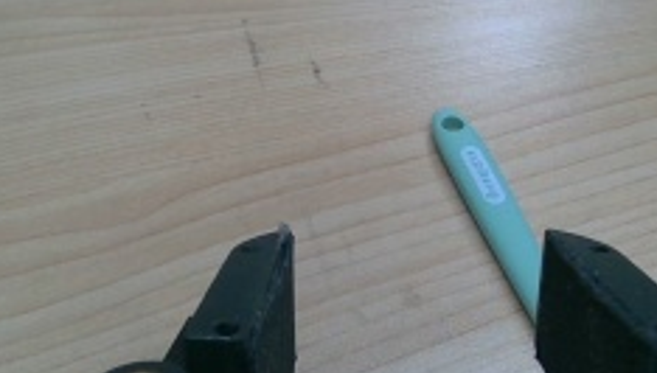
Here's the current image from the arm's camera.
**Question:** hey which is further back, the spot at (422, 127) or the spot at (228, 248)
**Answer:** the spot at (422, 127)

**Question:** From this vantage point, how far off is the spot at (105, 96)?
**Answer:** around 9.0 in

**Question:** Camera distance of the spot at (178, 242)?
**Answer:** around 7.3 in

